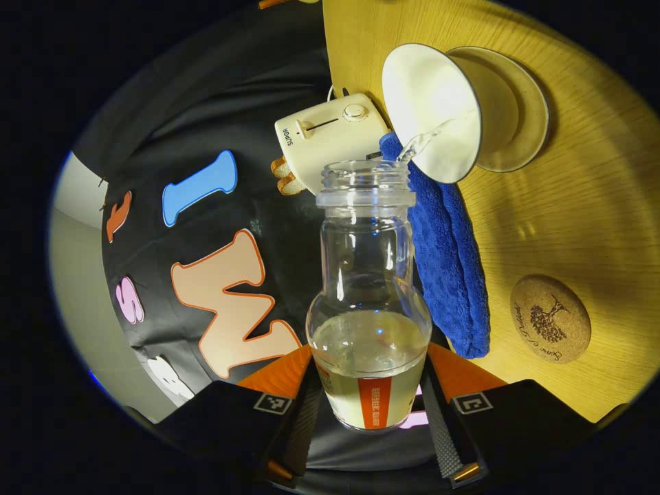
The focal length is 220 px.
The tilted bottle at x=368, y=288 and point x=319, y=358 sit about 46 mm from each other.
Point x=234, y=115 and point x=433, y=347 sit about 772 mm from each other.
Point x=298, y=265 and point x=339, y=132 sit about 329 mm from each other.
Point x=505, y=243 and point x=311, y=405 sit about 192 mm from each other.
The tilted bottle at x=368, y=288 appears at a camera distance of 84 mm.
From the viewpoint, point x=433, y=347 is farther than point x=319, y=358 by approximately 21 mm.
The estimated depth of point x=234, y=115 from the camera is 521 mm.
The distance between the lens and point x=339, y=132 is 256 mm.
